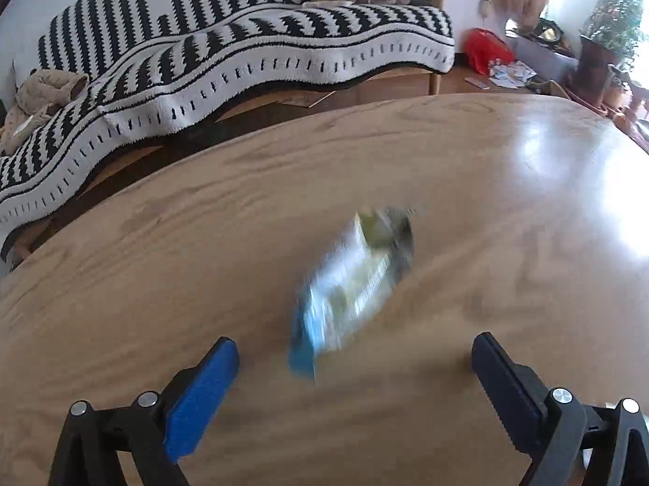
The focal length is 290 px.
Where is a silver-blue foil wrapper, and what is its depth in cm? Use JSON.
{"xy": [357, 276], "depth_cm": 12.3}
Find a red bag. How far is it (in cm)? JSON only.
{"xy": [484, 47], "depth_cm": 144.5}
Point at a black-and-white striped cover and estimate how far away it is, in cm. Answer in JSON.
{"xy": [233, 32], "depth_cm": 49.6}
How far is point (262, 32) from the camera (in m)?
0.504
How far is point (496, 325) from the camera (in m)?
0.123
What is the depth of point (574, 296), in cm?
12.8
